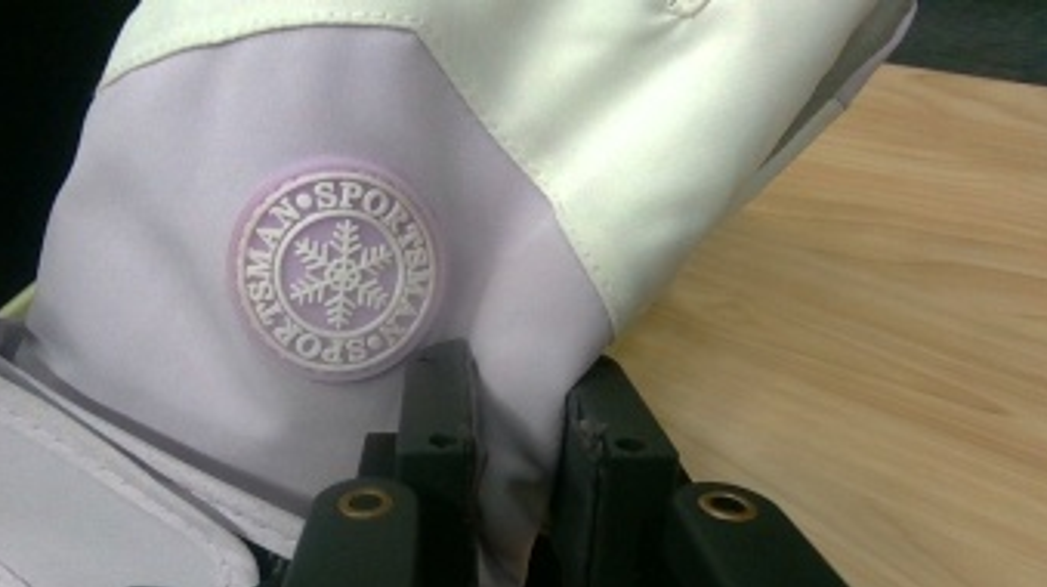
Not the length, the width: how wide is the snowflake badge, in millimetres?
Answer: 27 millimeters
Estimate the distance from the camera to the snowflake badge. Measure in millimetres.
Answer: 91 millimeters
